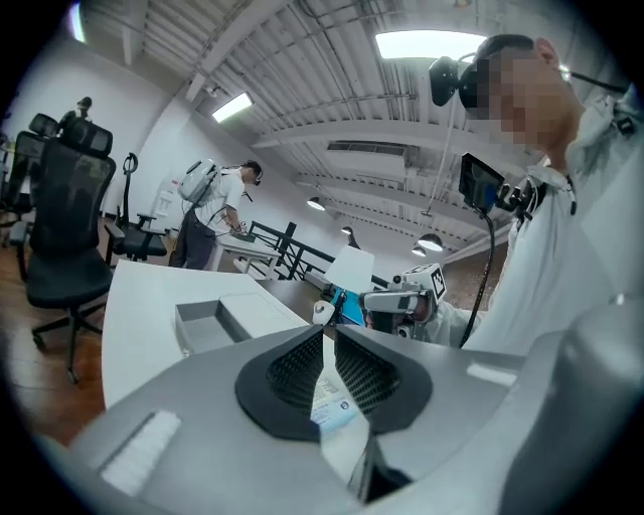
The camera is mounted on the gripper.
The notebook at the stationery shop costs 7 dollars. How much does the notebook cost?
7 dollars
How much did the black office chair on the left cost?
I can't tell the chair's price from the photo.
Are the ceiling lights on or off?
They are on.
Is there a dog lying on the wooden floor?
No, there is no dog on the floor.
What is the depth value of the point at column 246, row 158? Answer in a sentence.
In this image, the depth of the point at column 246, row 158 is roughly 128.7 in.
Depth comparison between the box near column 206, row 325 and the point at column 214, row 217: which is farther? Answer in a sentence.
In terms of distance to the camera, between the box near column 206, row 325 and the point at column 214, row 217 the larger belongs to the point at column 214, row 217.
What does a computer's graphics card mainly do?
It processes and produces the images shown on the screen.
